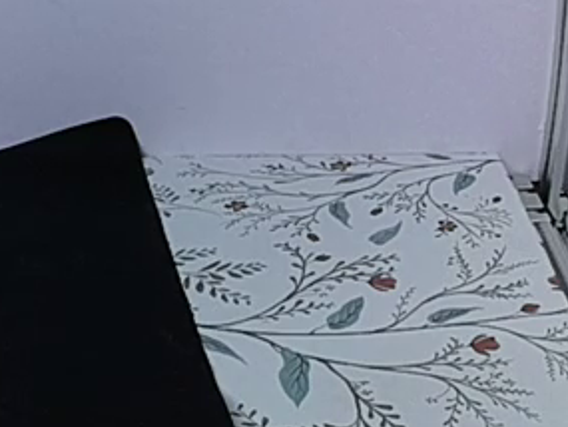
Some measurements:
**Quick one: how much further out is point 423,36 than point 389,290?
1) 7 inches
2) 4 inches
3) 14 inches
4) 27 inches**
2) 4 inches

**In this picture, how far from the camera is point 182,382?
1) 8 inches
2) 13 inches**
2) 13 inches

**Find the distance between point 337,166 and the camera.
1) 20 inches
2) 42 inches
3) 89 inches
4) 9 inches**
1) 20 inches

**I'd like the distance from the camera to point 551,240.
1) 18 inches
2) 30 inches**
1) 18 inches

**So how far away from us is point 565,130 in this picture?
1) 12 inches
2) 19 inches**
2) 19 inches

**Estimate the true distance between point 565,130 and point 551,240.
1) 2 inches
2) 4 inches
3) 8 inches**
2) 4 inches

